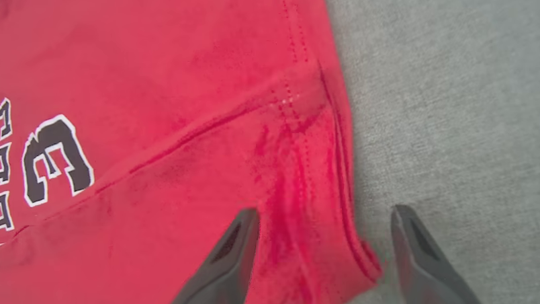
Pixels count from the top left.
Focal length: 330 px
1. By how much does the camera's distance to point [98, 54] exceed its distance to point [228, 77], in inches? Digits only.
1.8
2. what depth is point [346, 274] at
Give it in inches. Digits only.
4.4
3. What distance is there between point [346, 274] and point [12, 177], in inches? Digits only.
8.6
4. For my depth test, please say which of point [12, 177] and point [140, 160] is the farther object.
point [12, 177]
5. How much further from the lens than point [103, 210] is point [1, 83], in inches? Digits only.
2.7
